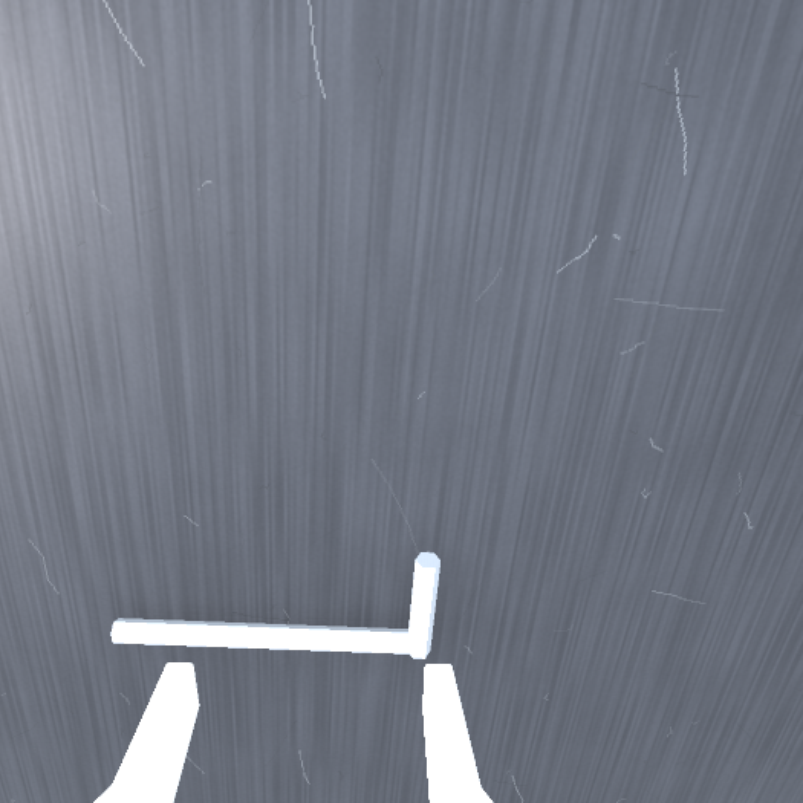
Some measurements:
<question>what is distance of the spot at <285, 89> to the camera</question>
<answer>0.098 metres</answer>
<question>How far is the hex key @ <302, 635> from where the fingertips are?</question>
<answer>0.026 metres</answer>
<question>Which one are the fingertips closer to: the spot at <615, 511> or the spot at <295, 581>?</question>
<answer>the spot at <295, 581></answer>
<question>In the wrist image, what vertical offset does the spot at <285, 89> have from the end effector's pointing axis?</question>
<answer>0.090 metres up</answer>
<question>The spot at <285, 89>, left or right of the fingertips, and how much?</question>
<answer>0.002 metres left</answer>
